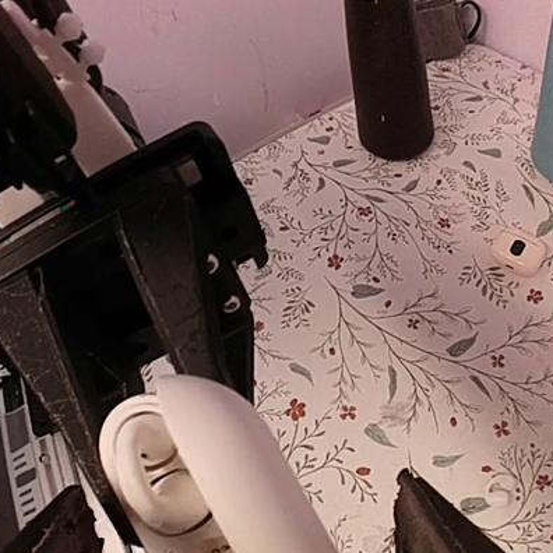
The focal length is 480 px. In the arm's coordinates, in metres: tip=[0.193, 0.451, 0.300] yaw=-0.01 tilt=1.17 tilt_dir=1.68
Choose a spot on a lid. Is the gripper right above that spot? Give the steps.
Lid: at (256, 499)
Going straight down, the gripper lands at: (244, 509)
Error right in the image ≈ 0.008 m
Error up in the image ≈ -0.003 m
Image right, in the arm's axes = (cos(yaw), sin(yaw)) = (cos(-0.01), sin(-0.01)) = (1.000, -0.010)
Image up, in the arm's axes = (-sin(yaw), cos(yaw)) = (0.010, 1.000)
Move = error right × image right + error up × image up = 0.008 × (1.000, -0.010) + (-0.003) × (0.010, 1.000) = (0.008, -0.003) m
New position = tip + move = (0.193, 0.451) + (0.008, -0.003) = (0.201, 0.448) m
Length of the move = √(0.008² + (-0.003)²) = 0.009 m
Lined up (within 0.02 m)? 0.009 < 0.02, so yes
